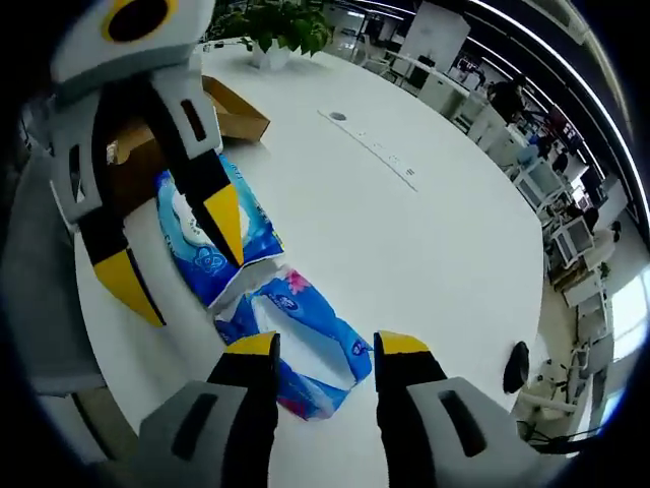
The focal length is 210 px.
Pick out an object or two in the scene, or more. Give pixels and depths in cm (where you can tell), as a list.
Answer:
- potted plant [269,25]
- brown cardboard shoe box [232,110]
- power strip [372,146]: 40.3 cm
- pink flower [297,282]: 19.5 cm
- white table [427,244]: 30.5 cm

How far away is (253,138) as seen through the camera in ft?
1.01

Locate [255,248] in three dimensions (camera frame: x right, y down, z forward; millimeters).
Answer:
(-70, 8, 203)

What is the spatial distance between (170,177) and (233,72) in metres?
0.60

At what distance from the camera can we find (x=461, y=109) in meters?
2.03

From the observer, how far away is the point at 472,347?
0.23 m

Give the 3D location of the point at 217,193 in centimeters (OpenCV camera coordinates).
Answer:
(-5.8, -2.5, 10.2)

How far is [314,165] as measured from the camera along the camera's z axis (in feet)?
1.09

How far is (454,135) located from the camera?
1.996 feet

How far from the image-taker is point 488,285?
0.30 meters

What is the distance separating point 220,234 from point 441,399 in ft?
0.40

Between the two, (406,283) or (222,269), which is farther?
(406,283)

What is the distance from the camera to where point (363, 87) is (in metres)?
0.61

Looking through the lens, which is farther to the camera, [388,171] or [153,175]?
[388,171]

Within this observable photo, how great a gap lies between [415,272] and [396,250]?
42mm

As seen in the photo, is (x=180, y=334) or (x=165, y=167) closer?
(x=180, y=334)

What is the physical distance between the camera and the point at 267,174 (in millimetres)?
301

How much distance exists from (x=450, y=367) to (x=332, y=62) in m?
1.18
